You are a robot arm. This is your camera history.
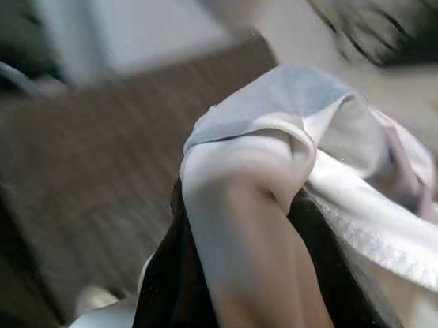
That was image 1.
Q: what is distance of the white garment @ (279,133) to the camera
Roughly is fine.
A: 7 cm.
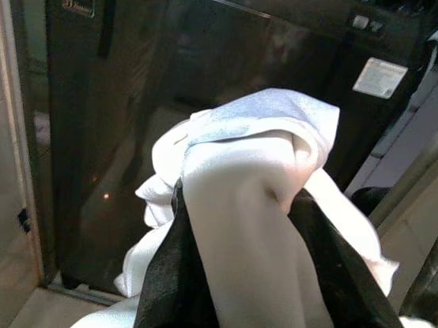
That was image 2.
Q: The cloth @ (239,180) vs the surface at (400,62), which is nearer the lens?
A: The cloth @ (239,180).
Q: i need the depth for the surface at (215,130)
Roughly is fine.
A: 7 cm.
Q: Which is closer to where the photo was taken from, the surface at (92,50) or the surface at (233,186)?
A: The surface at (233,186).
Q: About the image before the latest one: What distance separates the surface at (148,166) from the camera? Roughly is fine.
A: 34 cm.
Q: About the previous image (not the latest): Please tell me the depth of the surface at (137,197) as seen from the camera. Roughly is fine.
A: 33 cm.
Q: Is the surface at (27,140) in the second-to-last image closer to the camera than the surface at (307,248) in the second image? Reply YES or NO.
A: NO.
